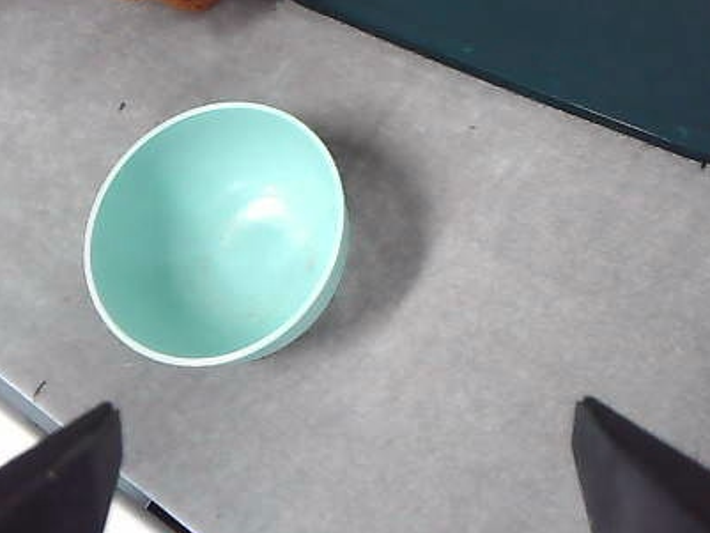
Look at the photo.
- Now find how far the point at pixel 510,293 is from the bowl at pixel 218,234. [inches]
= 5.7
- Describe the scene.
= An empty mint-green bowl with a pale rim sits on a mottled grey surface, casting a soft shadow to its right. A dark teal flat-sided object fills the top right corner, and a bit of something orange shows at the top edge. Two dark gripper fingers reach in from the lower left and lower right.
- Please tell me the depth of the point at pixel 510,293 as seen from the camera. [inches]
= 13.9
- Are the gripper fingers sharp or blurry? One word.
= Blurry
- At what distance from the camera does the bowl at pixel 218,234 appear? [inches]
= 15.4
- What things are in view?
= Bowl, grey surface, dark teal object, bit of something orange, gripper fingers
